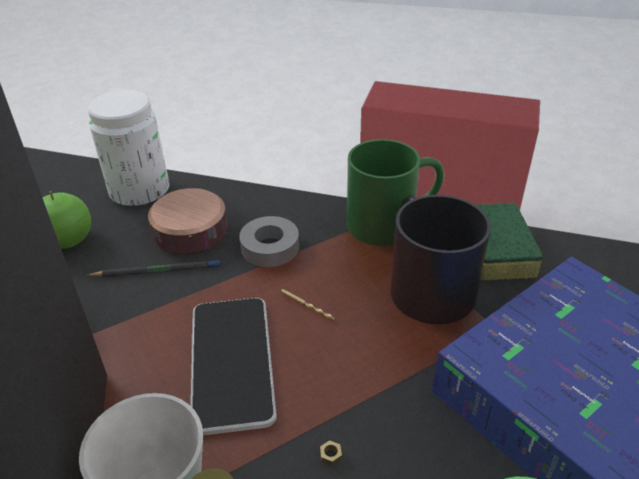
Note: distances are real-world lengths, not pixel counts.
[request] What is the direct line distance between point [573, 155] and point [312, 156]? A rough figure will do. Tell me briefly.
[reply] Between point [573, 155] and point [312, 156], the distance is 1050 mm.
[request] what is distance of the nut located at [331, 459] to the camera
A rough figure will do. Answer in a sentence.
[reply] The nut located at [331, 459] has a depth from the camera of 492 mm.
[request] How much more distant from the viewpoint is point [573, 155] than the sponge located at [510, 244]? A rough figure will do. Answer in a sentence.
[reply] Along the optical axis, point [573, 155] lies beyond the sponge located at [510, 244] by 1886 mm.
[request] In the actual world, the nut located at [331, 459] is how far from the sponge located at [510, 244]? A rough figure will do. Answer in a sentence.
[reply] The nut located at [331, 459] and the sponge located at [510, 244] are 298 mm apart.
[request] how far is the mug located at [383, 192] from the jar located at [128, 147] in real life
A rough figure will do. Answer in a sentence.
[reply] The real-world distance between the jar located at [128, 147] and the mug located at [383, 192] is approximately 290 mm.
[request] Along the viewing direction, how far away is point [240, 113]? A rough figure will do. Tell me briefly.
[reply] Point [240, 113] has a depth from the camera of 2843 mm.
[request] Is it the case that point [173, 161] is closer to the camera than the mug located at [383, 192]? (Y/N)
[reply] N.
[request] What depth does the camera see the jar located at [128, 147] at? A rough figure will do. Answer in a sentence.
[reply] Along the camera's viewing axis, the jar located at [128, 147] is 706 mm out.
